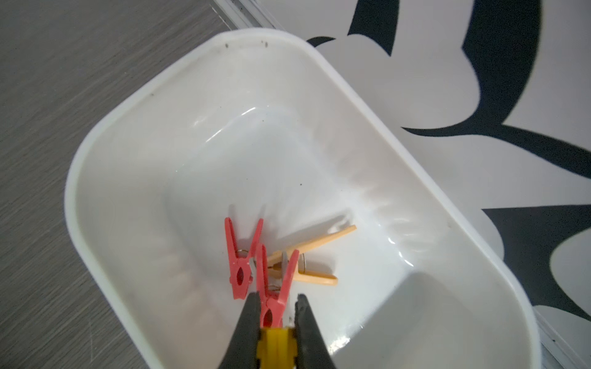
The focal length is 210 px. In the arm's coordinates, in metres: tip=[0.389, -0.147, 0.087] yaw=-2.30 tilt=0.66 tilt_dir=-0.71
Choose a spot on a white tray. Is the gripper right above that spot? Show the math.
White tray: pixel (247, 136)
Going straight down, the gripper lands at: (286, 303)
Offset right in the image ~ -0.034 m
Offset up in the image ~ 0.102 m
Image right, in the arm's axes = (cos(yaw), sin(yaw)) = (cos(-2.30), sin(-2.30)) = (-0.666, -0.746)
Image up, in the arm's axes = (-sin(yaw), cos(yaw)) = (0.746, -0.666)
Move = offset right * image right + offset up * image up = -0.034 * (-0.666, -0.746) + 0.102 * (0.746, -0.666) = (0.099, -0.043) m
New position = tip + move = (0.389, -0.147) + (0.099, -0.043) = (0.488, -0.190) m
Distance to move = sqrt(0.099**2 + (-0.043)**2) = 0.108 m
Lined up (within 0.02 m)? 0.108 >= 0.02, so no
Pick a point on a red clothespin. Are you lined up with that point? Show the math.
Red clothespin: pixel (241, 274)
Going straight down, the gripper lands at: (286, 303)
Offset right in the image ~ -0.034 m
Offset up in the image ~ 0.000 m
Image right, in the arm's axes = (cos(yaw), sin(yaw)) = (cos(-2.30), sin(-2.30)) = (-0.666, -0.746)
Image up, in the arm's axes = (-sin(yaw), cos(yaw)) = (0.746, -0.666)
Move = offset right * image right + offset up * image up = -0.034 * (-0.666, -0.746) + 0.000 * (0.746, -0.666) = (0.023, 0.025) m
New position = tip + move = (0.389, -0.147) + (0.023, 0.025) = (0.412, -0.122) m
Distance to move = sqrt(0.023**2 + 0.025**2) = 0.034 m
Lined up (within 0.02 m)? 0.034 >= 0.02, so no
